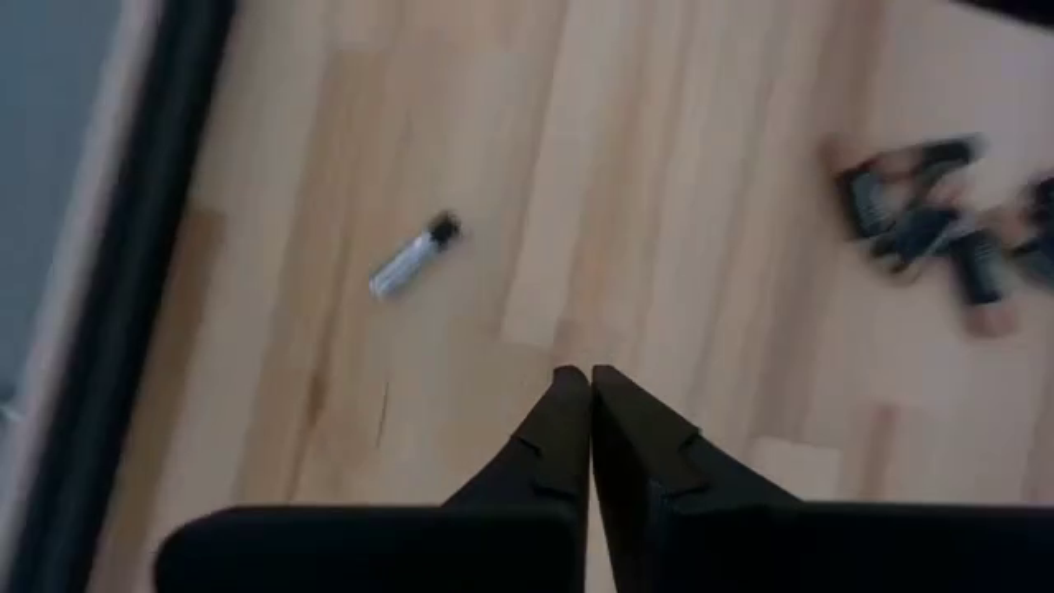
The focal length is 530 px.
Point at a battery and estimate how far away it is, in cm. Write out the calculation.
Pixel: (430, 244)
Opposite edges: (374, 295), (457, 217)
Span in the image = sqrt((457 - 374)^2 + (295 - 217)^2) = 114 px
Real span: about 4.7 cm
Depth = focal length * real span / span in the image = 530 * 4.7 / 114 = 21.9 cm
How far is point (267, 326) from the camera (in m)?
0.213
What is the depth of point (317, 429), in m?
0.213
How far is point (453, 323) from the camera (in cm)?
22.1
